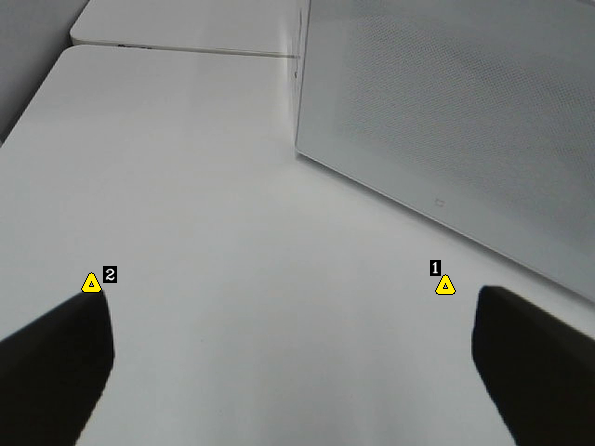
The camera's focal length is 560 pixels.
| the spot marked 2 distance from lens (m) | 0.322 |
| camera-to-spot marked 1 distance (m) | 0.326 |
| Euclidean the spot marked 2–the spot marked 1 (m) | 0.202 |
